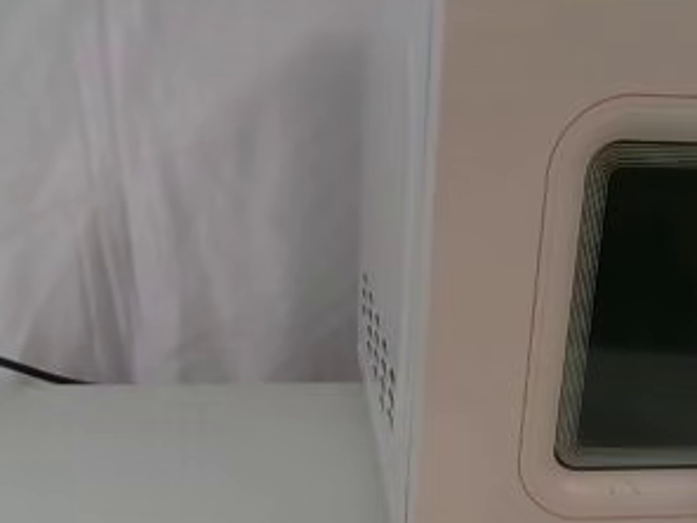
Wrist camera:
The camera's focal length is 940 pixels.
- what depth is point column 243, row 352 at
(Unit: m) Roughly is fine.
- 0.69 m
- distance camera point column 413, row 505
(Unit: m) Roughly is fine.
- 0.36 m
- What's the distance to point column 191, row 36 from the camera position? (Unit: m) Roughly is fine.
- 0.64 m
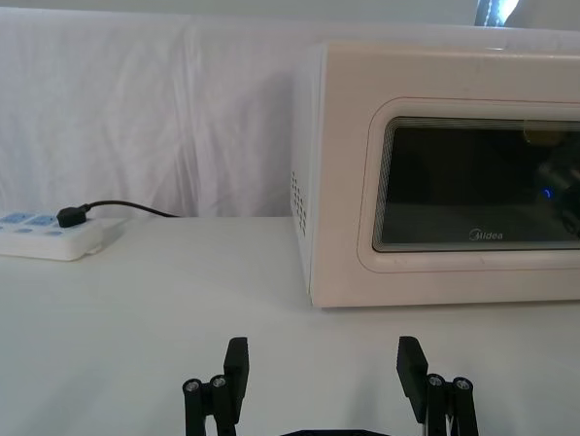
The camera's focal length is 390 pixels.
- what depth is point column 148, row 185 at
(Unit: m) Roughly is fine.
- 0.67 m
- distance camera point column 211, row 82
(Unit: m) Roughly is fine.
- 0.61 m
- What's the distance to point column 455, row 39 from the camera position? (Unit: m) Roughly is fine.
- 0.62 m
